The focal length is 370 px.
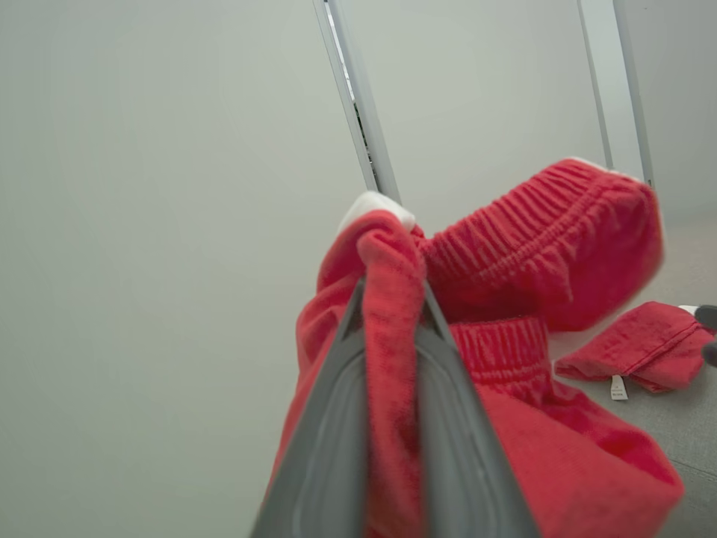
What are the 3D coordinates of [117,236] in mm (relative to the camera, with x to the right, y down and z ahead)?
(-348, -48, 564)

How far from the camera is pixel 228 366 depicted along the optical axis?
0.648 m

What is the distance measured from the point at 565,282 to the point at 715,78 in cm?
130.0

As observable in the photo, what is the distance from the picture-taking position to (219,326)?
640 millimetres

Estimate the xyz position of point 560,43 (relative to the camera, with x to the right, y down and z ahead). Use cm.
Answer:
(66.3, -74.5, 109.8)

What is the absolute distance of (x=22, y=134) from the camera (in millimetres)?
503

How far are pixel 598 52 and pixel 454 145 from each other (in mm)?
682

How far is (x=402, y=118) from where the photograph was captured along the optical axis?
0.809 meters

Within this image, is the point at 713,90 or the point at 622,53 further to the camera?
the point at 622,53

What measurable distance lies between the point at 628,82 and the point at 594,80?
123mm

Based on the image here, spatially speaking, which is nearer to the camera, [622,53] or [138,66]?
[138,66]

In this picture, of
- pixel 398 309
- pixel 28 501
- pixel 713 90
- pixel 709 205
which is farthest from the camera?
pixel 709 205

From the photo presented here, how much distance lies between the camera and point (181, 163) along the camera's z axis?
0.601m

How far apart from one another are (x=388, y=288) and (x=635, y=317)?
1.578 ft

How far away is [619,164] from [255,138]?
3.886 feet

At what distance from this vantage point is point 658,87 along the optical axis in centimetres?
96.5

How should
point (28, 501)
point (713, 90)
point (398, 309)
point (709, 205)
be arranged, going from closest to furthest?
point (398, 309) < point (28, 501) < point (713, 90) < point (709, 205)

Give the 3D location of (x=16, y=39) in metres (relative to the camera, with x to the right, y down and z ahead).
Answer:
(-0.447, -0.300, 0.489)

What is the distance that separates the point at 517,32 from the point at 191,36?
88.9cm

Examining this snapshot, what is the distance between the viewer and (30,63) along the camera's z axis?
0.499m

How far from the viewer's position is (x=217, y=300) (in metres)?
0.638

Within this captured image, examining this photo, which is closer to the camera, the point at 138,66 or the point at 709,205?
the point at 138,66

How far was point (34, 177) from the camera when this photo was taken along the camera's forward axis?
20.17 inches
